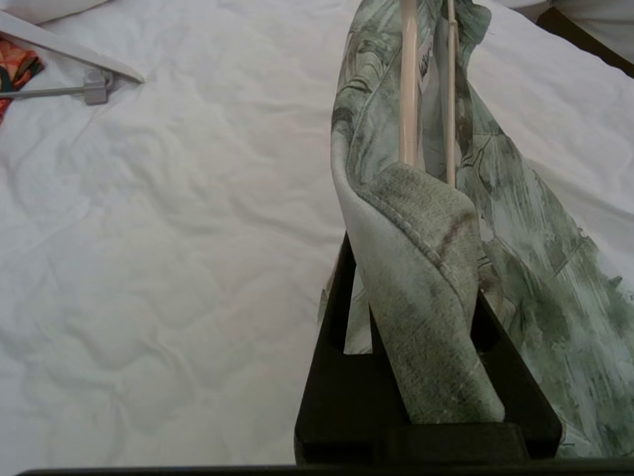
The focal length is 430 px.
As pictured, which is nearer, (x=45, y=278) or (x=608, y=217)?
(x=608, y=217)

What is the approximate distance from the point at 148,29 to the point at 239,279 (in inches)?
17.82

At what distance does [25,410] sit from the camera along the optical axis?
379mm

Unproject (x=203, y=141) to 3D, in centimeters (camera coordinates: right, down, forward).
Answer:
(-13.1, -11.2, 51.8)

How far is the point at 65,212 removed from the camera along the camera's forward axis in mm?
490

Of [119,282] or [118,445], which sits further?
[119,282]

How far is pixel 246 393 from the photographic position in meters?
0.352

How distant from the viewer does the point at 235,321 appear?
15.23 inches

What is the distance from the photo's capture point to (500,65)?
1.679 feet

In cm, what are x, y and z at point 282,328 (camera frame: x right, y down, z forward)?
(-2.8, 7.8, 37.5)

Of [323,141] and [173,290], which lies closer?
[173,290]

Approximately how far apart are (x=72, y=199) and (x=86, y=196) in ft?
0.048

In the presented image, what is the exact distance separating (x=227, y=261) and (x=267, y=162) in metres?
0.129

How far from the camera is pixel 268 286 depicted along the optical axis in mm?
398

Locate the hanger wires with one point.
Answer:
(408, 99)

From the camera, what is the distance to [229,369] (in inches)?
14.39

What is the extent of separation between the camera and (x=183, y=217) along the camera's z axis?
465mm

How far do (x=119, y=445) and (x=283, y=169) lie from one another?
296 millimetres
